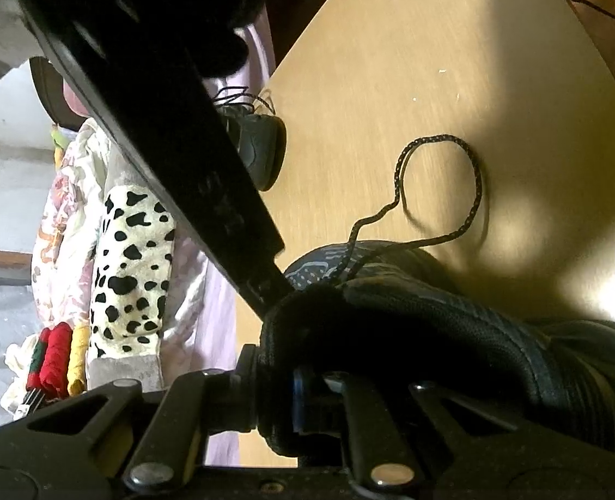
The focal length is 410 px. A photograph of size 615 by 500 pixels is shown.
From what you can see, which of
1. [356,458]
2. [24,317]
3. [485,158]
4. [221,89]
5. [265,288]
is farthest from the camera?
[24,317]

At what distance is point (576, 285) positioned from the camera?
156 mm

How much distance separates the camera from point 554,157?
0.17 m

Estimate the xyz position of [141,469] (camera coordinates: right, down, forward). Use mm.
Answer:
(-28, 37, 57)

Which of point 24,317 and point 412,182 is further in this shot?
point 24,317

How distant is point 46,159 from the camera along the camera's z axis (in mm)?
2331

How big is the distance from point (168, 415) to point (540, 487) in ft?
0.25

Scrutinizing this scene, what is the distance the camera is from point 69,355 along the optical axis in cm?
77.1

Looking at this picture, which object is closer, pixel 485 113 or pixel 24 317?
pixel 485 113

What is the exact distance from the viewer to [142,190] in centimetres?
63.7

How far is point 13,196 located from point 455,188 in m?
2.81

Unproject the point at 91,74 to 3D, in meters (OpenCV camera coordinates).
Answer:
(-0.039, -0.033, 0.063)

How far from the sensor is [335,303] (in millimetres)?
113

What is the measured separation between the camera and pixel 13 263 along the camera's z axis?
2035 mm

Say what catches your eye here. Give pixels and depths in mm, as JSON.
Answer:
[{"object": "shoe", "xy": [461, 335], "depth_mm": 117}, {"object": "worktop", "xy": [379, 72], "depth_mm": 309}]

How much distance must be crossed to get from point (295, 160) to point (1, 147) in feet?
9.16

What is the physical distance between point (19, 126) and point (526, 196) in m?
2.77

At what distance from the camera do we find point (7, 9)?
0.196 feet
